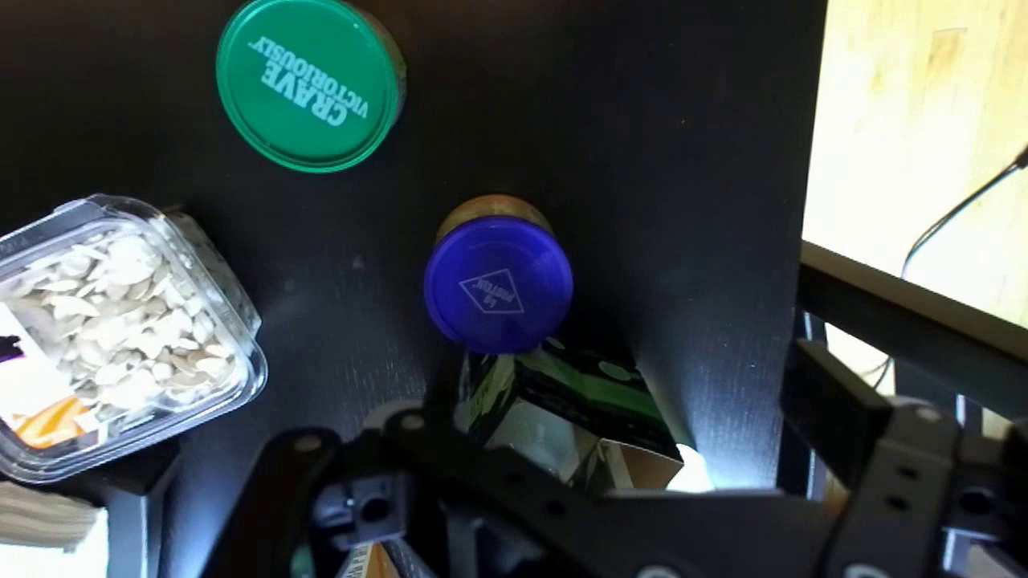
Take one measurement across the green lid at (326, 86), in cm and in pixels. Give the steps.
True size: about 9.1 cm
Edge pixels: (218, 86), (403, 86)
Size in pixels = 403 - 218 = 185 px
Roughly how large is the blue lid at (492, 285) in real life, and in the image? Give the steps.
True size: about 8.6 cm
Edge pixels: (424, 285), (572, 285)
Size in pixels = 572 - 424 = 148 px
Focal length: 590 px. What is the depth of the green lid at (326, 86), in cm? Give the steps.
Distance = focal length * true size / size in pixels = 590 * 9.1 / 185 = 29.0 cm
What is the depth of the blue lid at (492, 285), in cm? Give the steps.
Distance = focal length * true size / size in pixels = 590 * 8.6 / 148 = 34.3 cm
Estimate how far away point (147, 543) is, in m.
0.44
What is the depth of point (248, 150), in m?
0.37
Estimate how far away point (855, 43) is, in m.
1.17
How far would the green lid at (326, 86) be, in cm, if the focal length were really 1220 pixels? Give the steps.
Distance = focal length * true size / size in pixels = 1220 * 9.1 / 185 = 60.0 cm
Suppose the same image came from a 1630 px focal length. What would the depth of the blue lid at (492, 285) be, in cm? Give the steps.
Distance = focal length * true size / size in pixels = 1630 * 8.6 / 148 = 94.7 cm
